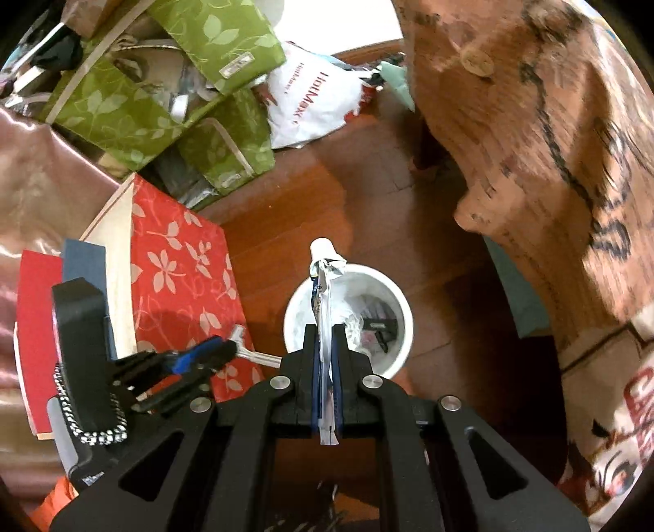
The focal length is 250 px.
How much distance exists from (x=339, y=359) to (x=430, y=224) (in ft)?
1.677

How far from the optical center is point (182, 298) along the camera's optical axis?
15.50 inches

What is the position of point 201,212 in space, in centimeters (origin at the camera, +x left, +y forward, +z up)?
(37.5, 72.6, 18.6)

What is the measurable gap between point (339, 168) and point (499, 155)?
510mm

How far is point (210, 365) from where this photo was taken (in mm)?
170

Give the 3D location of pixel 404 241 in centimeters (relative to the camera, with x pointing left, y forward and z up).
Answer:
(-18.8, 52.9, 6.6)

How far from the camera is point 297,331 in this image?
0.384 m

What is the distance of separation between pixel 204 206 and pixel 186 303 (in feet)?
1.427

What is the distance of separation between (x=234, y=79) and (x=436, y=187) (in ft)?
1.614

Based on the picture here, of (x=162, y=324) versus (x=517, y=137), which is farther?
(x=162, y=324)

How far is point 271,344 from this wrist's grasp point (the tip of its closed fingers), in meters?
0.463

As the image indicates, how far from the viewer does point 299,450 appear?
0.482 m

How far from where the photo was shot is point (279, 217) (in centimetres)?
63.3

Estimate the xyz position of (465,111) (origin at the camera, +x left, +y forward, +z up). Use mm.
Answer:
(-164, 205, 178)

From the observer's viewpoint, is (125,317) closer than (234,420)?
No

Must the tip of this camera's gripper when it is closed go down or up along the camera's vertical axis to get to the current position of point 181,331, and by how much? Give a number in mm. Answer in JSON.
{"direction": "down", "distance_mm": 62}

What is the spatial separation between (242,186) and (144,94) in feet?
1.431

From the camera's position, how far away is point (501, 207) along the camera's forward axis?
0.529 feet

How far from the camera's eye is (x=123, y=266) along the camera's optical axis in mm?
309

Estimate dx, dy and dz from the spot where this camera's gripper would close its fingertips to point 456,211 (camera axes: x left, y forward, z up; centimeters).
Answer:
(-12.6, 7.5, 9.1)

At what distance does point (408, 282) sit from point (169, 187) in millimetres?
707

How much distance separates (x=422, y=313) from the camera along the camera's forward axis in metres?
0.484

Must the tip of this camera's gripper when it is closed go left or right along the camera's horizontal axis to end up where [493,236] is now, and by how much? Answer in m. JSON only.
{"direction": "right", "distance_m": 0.163}

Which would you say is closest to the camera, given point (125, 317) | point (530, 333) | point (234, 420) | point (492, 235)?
point (234, 420)

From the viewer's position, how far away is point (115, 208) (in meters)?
0.365

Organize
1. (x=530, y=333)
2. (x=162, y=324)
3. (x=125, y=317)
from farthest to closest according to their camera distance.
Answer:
(x=530, y=333) > (x=162, y=324) > (x=125, y=317)

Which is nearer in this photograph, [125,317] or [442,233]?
[125,317]
